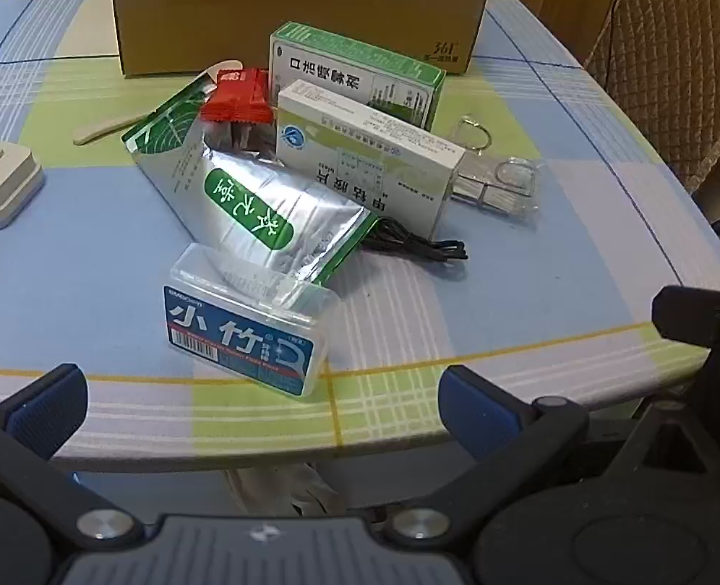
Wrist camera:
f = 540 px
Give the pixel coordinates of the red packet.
(239, 96)
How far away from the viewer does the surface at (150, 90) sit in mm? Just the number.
392
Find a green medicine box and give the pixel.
(355, 71)
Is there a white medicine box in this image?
yes
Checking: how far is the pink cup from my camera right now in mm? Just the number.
not in the image
